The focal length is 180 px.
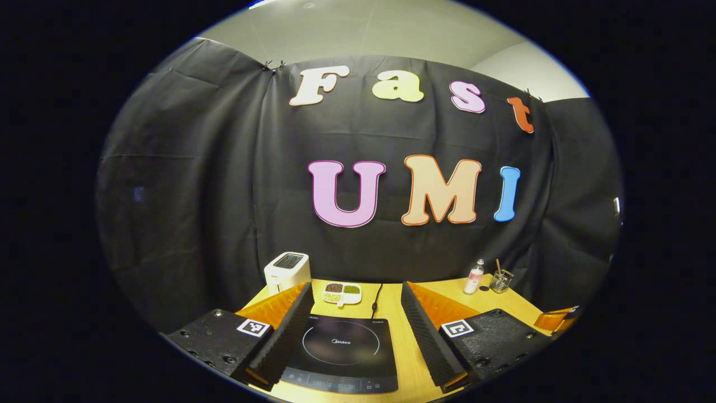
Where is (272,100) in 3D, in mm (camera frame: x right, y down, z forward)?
(-430, -591, 672)

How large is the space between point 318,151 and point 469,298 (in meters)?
0.924

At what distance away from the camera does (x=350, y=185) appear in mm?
692

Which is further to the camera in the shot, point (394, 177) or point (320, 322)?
point (394, 177)

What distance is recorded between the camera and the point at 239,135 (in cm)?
62.2

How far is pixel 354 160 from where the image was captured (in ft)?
2.224

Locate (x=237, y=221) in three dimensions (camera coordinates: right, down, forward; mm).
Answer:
(-533, 82, 651)

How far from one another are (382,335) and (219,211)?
767 mm

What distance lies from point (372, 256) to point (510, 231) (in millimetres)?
697

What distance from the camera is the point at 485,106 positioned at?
0.566 m

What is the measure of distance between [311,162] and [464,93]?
814mm

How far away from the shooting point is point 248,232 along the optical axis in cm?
70.3

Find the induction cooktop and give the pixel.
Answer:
(342, 353)

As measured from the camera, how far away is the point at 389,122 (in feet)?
2.111

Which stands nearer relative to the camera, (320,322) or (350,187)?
(320,322)

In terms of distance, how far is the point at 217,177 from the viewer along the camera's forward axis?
0.553 meters

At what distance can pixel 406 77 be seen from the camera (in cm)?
60.4

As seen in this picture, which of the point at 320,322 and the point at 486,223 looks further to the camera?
the point at 486,223
